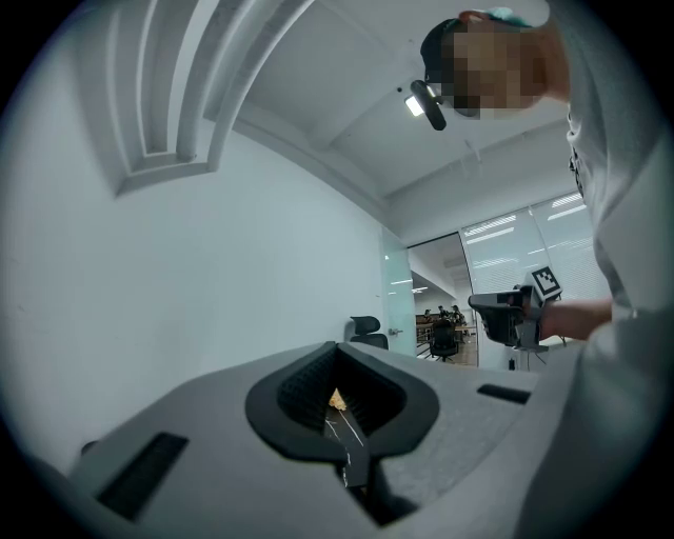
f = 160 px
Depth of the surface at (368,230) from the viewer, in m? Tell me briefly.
It's 2.02 m away.

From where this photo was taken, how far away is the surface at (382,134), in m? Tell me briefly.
Around 1.82 m.

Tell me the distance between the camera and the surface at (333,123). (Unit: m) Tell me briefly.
The surface at (333,123) sits about 1.53 m away.

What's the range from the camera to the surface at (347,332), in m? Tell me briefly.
Estimated at 1.36 m.

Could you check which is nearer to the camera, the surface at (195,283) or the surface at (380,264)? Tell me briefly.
That would be the surface at (195,283).

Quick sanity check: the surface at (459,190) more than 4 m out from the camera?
no

